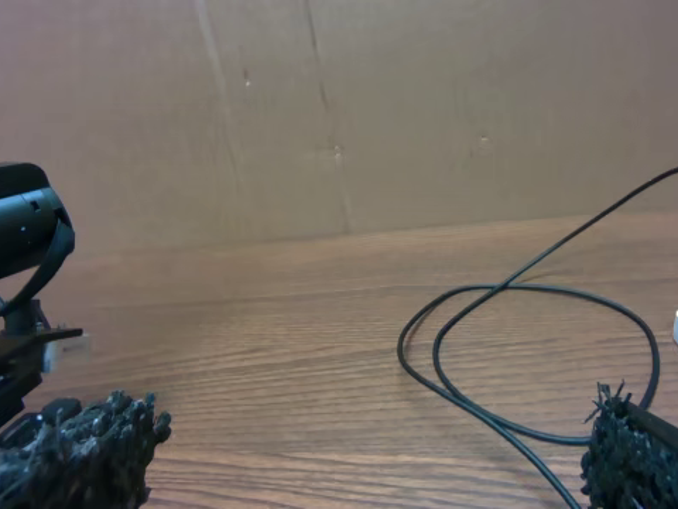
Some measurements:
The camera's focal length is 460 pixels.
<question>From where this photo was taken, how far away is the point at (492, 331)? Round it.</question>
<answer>About 40cm.</answer>
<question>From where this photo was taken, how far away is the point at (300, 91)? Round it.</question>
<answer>About 59cm.</answer>
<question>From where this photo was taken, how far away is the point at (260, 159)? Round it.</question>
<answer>About 65cm.</answer>
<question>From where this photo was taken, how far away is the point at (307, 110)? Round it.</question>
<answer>About 60cm.</answer>
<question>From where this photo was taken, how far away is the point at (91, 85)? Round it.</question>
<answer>About 66cm.</answer>
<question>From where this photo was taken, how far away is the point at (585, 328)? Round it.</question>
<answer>About 38cm.</answer>
